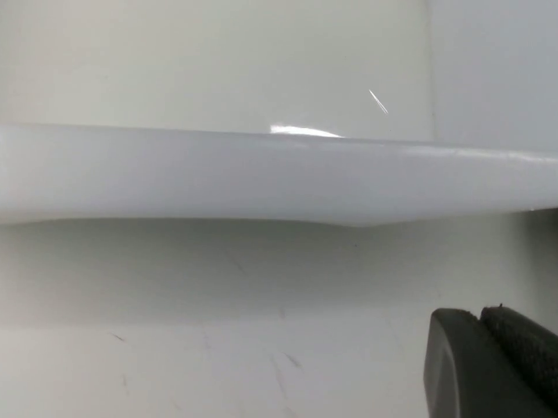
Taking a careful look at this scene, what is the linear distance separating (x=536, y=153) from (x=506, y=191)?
0.074 feet

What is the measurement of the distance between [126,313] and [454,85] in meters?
0.246

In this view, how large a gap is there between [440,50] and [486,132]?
3.13 inches

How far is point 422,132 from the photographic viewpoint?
1.171 feet

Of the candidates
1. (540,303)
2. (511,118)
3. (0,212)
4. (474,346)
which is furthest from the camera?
(540,303)

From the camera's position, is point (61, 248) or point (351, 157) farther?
point (61, 248)

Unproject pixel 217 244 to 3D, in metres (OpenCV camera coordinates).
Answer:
(-0.037, 0.022, 0.314)

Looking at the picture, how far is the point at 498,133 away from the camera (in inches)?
11.74

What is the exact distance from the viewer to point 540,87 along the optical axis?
10.55 inches

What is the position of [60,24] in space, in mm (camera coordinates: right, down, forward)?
(-130, -110, 313)

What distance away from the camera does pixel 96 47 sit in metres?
0.316

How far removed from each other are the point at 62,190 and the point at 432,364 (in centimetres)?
12.1

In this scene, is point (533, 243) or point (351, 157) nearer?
point (351, 157)

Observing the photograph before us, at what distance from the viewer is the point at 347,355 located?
321mm

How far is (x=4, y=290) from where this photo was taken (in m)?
0.285

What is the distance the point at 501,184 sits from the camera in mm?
201

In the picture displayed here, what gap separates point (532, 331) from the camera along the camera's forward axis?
0.103 m

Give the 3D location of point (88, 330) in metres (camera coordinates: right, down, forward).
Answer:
(-0.106, 0.068, 0.291)

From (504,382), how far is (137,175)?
0.124 m

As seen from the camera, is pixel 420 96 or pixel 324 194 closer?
pixel 324 194

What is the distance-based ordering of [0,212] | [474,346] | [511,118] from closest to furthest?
[474,346], [0,212], [511,118]

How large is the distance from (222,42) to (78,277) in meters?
0.169

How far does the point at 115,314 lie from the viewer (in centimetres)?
29.5
